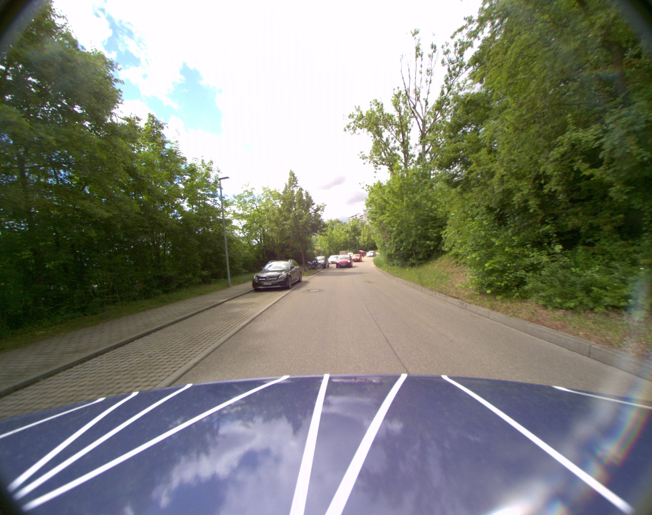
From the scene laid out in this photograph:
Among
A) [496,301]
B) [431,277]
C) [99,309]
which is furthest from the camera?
[431,277]

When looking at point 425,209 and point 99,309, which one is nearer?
point 99,309

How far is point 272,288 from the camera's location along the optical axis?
35.0ft

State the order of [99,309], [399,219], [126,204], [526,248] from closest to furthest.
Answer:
[526,248] < [126,204] < [99,309] < [399,219]

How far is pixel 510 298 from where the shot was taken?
578 centimetres

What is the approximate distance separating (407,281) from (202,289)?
35.6 ft

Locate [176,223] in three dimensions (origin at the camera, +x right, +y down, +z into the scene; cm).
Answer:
(-686, -167, 1040)

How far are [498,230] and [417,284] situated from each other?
4.78 metres

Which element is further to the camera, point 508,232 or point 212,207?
point 212,207

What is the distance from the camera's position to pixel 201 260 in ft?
46.2

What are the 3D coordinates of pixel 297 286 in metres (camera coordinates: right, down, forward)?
(-1.68, 1.50, 12.83)

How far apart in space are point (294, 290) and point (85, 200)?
7.87m

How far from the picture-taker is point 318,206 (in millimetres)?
21424

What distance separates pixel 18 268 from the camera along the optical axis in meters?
6.55

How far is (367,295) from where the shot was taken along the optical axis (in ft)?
32.5

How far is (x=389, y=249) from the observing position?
1712 cm

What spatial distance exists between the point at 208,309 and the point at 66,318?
365 centimetres

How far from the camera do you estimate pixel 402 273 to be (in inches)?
586

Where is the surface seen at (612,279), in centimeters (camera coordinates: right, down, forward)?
(497, 33, 399)

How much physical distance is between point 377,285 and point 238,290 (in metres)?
7.41

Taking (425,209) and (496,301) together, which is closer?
(496,301)

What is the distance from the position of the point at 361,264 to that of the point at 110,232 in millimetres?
32207

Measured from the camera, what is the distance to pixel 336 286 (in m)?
13.1
